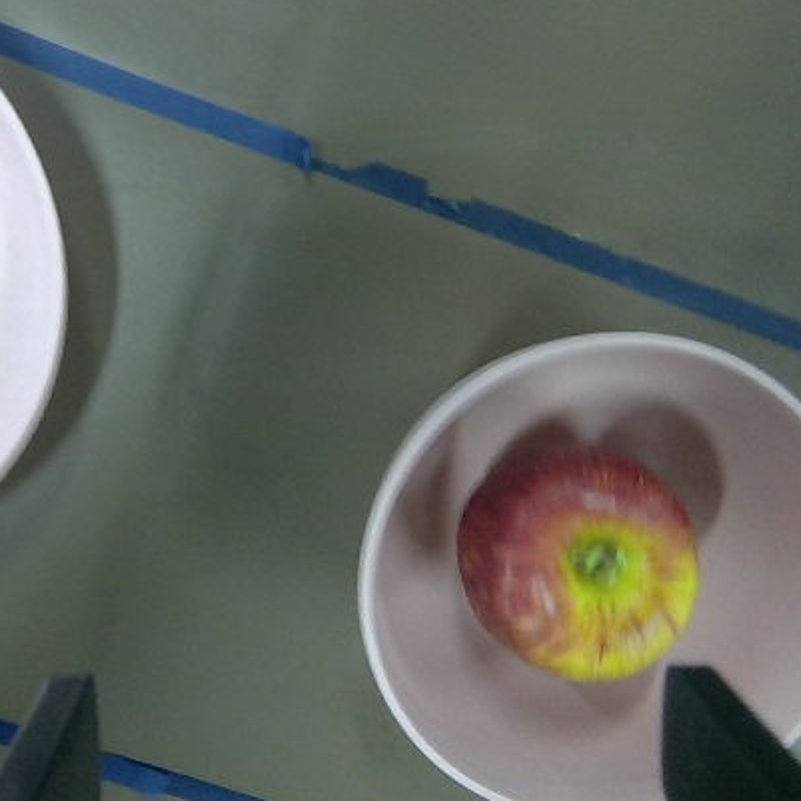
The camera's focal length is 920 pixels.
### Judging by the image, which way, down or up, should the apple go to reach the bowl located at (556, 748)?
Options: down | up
down

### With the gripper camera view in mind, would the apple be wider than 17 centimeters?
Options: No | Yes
No

